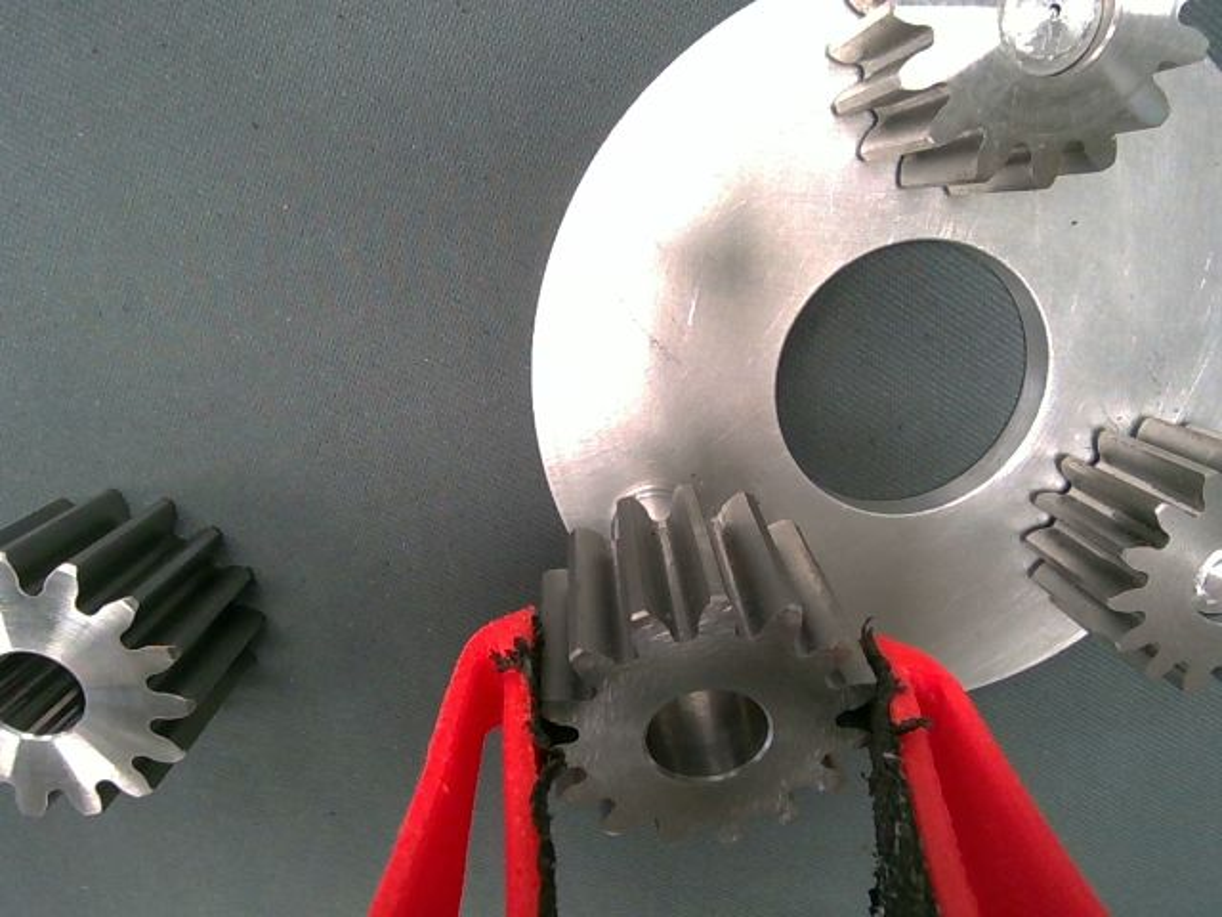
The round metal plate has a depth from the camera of thirteen centimetres.
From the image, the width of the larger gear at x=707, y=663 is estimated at four centimetres.
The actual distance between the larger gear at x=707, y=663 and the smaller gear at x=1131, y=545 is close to nine centimetres.
